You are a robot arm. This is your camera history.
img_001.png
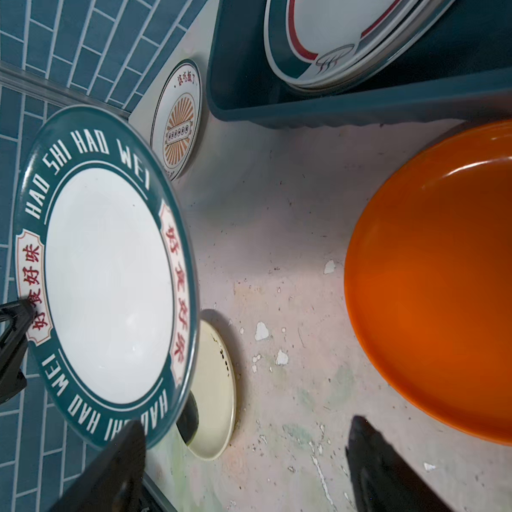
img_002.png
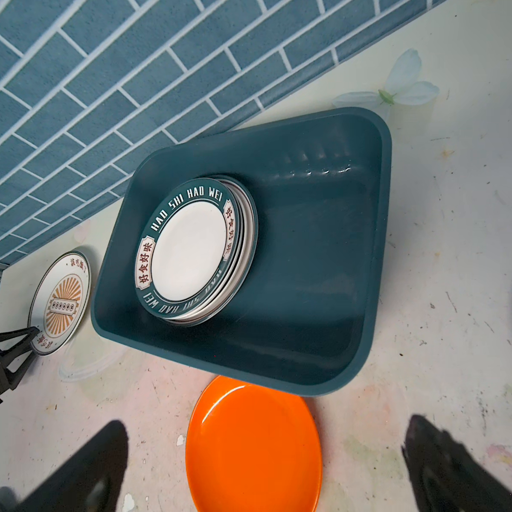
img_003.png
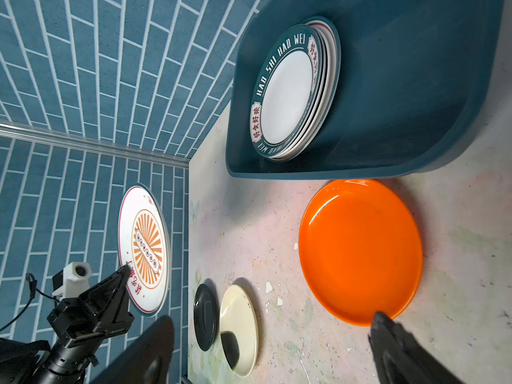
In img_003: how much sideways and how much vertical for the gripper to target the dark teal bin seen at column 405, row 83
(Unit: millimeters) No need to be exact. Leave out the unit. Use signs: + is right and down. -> [144, -88]
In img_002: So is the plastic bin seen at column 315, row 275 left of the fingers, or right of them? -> right
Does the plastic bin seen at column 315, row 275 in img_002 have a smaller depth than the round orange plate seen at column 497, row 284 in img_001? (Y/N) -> N
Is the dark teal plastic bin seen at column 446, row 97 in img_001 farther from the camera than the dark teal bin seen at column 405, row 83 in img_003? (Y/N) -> N
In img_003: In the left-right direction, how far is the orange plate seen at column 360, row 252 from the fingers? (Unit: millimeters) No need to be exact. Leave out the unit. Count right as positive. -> 107
